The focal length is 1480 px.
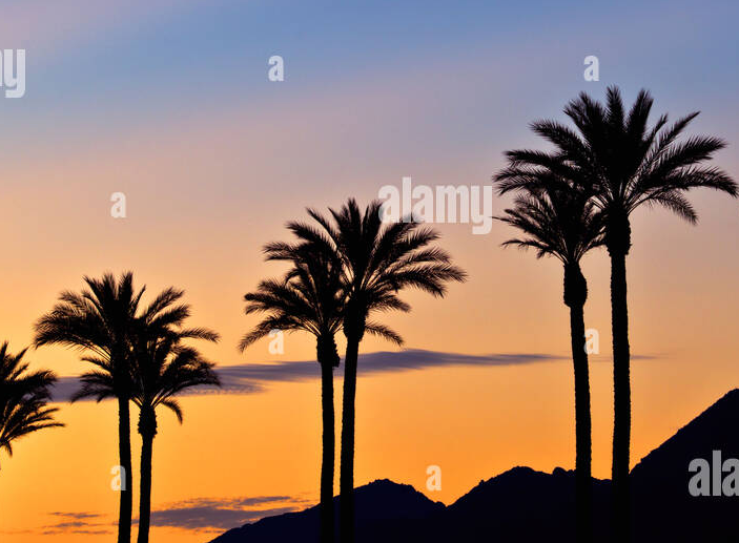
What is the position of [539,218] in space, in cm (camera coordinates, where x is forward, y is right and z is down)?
(4660, 539, -166)

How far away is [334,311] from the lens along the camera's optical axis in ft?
167

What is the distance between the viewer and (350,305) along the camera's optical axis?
50218 millimetres

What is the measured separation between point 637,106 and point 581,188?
3045 mm

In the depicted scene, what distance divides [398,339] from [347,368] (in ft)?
7.05

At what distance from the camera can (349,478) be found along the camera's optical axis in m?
50.5

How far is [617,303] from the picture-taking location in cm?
4503

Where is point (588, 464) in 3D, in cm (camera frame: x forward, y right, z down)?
(4621, 687, 608)

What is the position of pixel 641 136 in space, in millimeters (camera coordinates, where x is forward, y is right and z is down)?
(44169, 8202, -4086)

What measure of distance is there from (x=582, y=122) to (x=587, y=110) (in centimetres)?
39

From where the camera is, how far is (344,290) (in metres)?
50.5

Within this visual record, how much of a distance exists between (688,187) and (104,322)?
76.9ft

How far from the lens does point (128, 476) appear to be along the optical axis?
57.8m

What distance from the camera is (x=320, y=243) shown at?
165ft

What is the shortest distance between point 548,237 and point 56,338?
19.8 meters

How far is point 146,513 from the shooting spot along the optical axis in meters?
57.4

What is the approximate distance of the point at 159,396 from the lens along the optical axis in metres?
57.6
